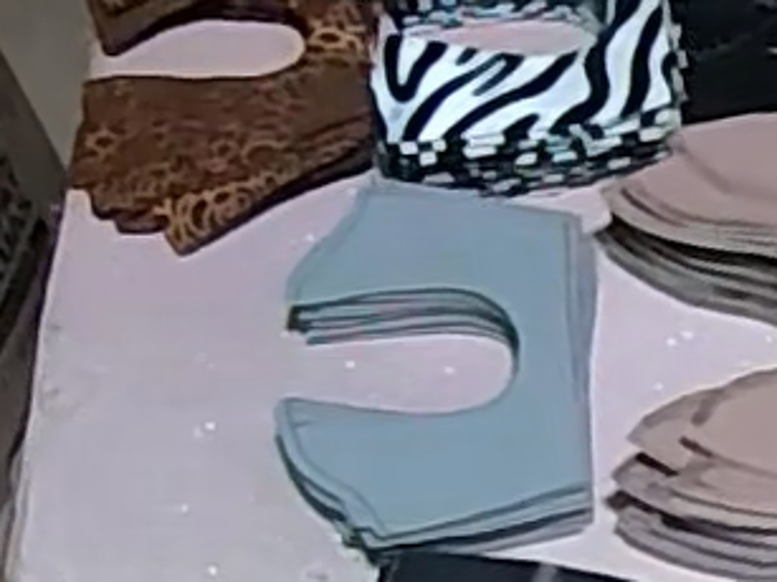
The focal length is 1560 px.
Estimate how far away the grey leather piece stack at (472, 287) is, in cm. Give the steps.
Edges: (420, 184), (420, 547)
True size ~ 14.5 cm
Size in pixels = 547 - 184 = 363 px
Distance from the camera = focal length * true size / size in pixels = 1560 * 14.5 / 363 = 62.3 cm
